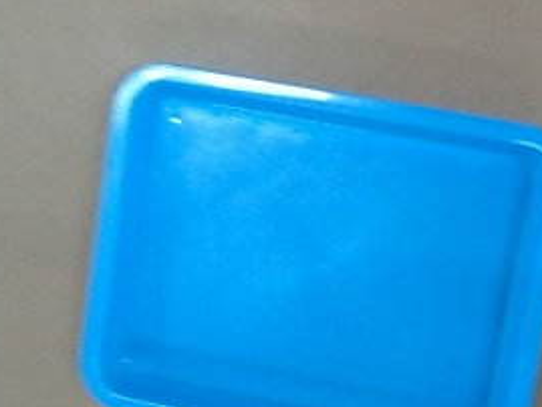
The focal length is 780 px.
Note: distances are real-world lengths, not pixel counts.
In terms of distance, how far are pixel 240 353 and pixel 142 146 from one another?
0.575 feet

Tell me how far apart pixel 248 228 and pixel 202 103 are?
100 millimetres

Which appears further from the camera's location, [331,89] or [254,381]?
[254,381]

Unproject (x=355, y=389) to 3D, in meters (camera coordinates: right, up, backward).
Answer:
(0.066, -0.142, -0.598)

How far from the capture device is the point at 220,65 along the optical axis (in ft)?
1.939

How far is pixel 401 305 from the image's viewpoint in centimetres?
58.3

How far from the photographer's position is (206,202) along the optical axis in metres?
0.604

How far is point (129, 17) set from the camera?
23.67 inches

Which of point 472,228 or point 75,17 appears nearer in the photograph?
point 472,228

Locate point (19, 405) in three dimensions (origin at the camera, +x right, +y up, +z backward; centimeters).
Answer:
(-19.9, -16.2, -65.6)

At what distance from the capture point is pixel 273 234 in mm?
597

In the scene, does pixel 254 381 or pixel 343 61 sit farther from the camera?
pixel 254 381

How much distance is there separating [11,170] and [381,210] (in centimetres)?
29.1

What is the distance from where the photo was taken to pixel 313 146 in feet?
1.910

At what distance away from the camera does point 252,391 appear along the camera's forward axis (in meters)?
0.615

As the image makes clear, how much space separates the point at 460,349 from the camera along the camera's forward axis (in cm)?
57.7

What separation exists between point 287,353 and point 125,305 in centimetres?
13.0

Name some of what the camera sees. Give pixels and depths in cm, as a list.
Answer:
- blue tray (329, 273): 59.1 cm
